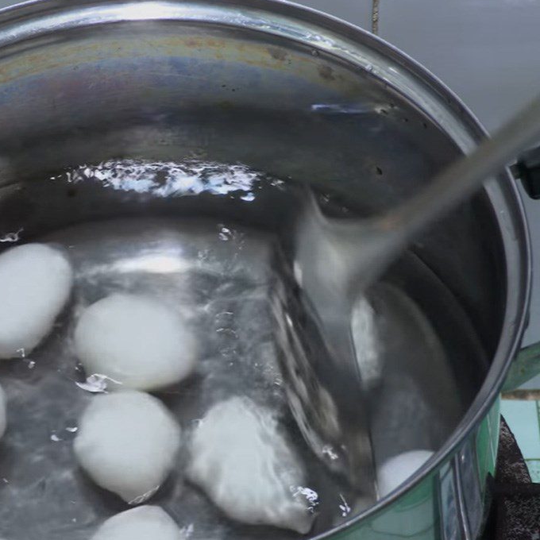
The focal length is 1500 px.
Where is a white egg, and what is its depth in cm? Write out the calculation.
Pixel: (249, 467)
Endpoints: (206, 413), (302, 532)
Size in pixels = sqrt((302 - 206)**2 + (532 - 413)**2) = 153 px
Actual size ~ 5.6 cm
Distance = focal length * actual size / size in pixels = 1500 * 5.6 / 153 = 54.9 cm
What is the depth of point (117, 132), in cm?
63.3
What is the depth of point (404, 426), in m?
0.580
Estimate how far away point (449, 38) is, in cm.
58.9
